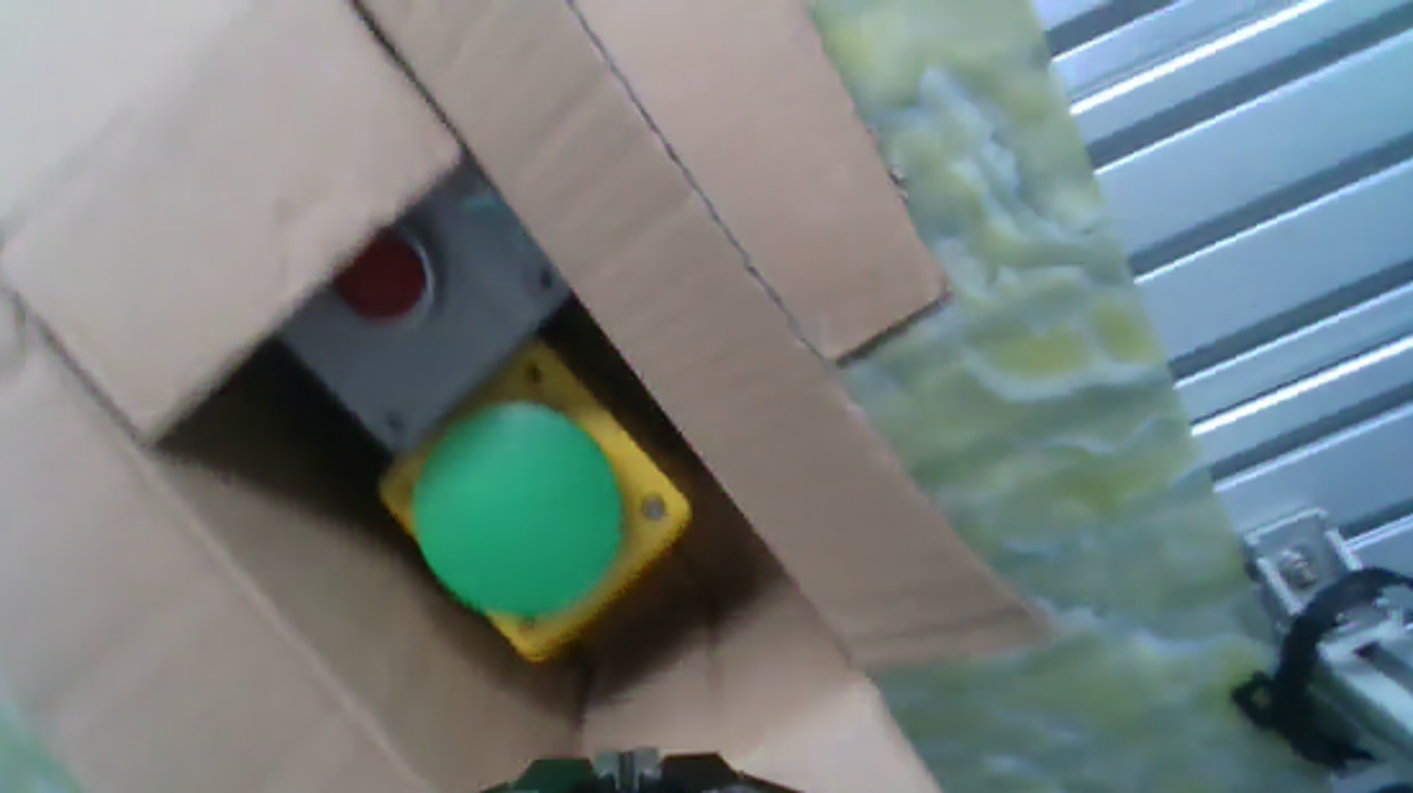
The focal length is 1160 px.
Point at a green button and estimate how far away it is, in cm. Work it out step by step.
Location: (519, 504)
Edges: (444, 438), (594, 588)
Apparent size = √((594 - 444)² + (588 - 438)²) = 212 px
Real size ≈ 5.7 cm
Depth = focal length × real size / apparent size = 1160 × 5.7 / 212 = 31.2 cm
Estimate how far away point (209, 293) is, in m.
0.25
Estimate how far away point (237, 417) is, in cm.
30.7
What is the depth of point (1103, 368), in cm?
38.8
